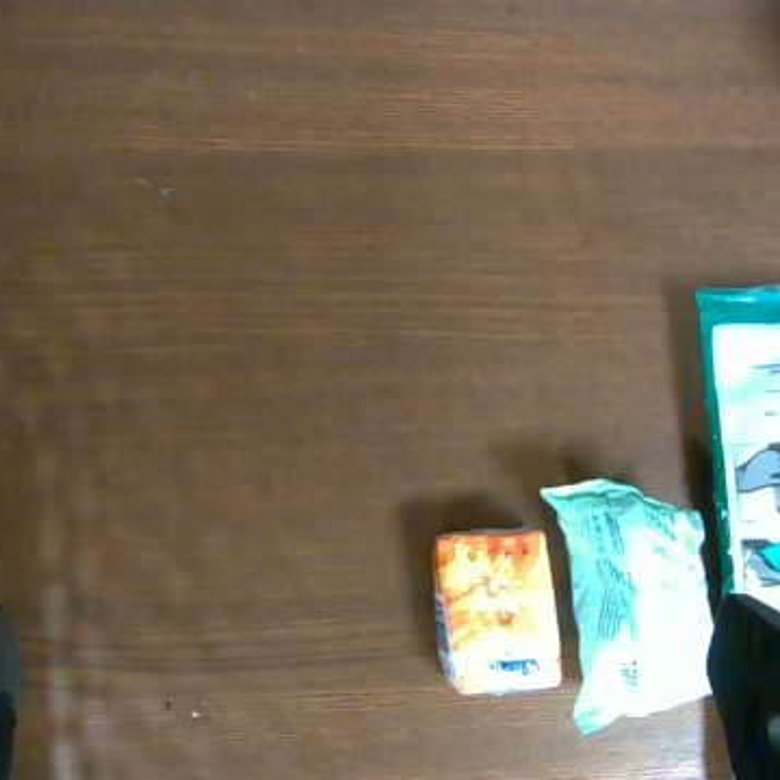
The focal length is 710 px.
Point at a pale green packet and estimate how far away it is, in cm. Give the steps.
Position in the image: (633, 538)
Endpoints: (618, 483), (651, 710)
Size in pixels = sqrt((651 - 618)^2 + (710 - 483)^2) = 229 px
Actual size: about 11.1 cm
Depth = focal length * actual size / size in pixels = 710 * 11.1 / 229 = 34.4 cm
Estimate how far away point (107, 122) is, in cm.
36.9
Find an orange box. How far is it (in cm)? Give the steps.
Position in the image: (492, 581)
Endpoints: (488, 532), (504, 691)
Size in pixels = sqrt((504 - 488)^2 + (691 - 532)^2) = 160 px
Actual size: about 7.7 cm
Depth = focal length * actual size / size in pixels = 710 * 7.7 / 160 = 34.2 cm
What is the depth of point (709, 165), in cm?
38.5
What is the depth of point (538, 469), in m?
0.37
